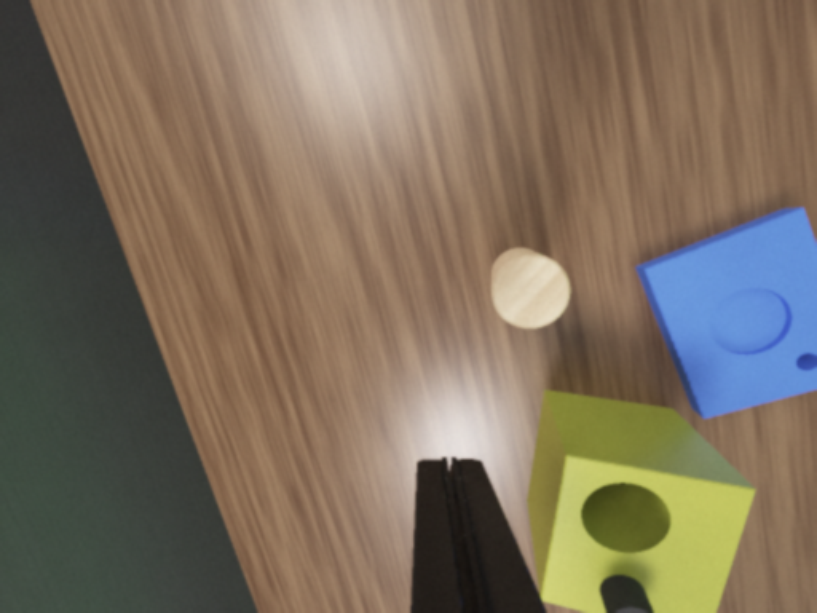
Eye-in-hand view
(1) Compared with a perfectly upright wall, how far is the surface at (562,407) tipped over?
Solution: 0°.
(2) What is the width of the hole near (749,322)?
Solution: 28 mm.
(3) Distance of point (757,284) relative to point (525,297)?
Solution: 98 mm.
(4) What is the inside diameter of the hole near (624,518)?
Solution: 28 mm.
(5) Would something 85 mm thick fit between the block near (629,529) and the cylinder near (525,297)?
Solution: No.
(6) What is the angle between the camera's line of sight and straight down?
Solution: 17°.
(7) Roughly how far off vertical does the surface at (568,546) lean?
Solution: 90°.
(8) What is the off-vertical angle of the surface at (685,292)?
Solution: 90°.
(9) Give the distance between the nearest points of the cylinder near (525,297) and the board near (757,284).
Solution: 36 mm.
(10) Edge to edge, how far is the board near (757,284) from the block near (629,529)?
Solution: 7 mm.
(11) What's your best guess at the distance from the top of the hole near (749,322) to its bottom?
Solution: 3 mm.
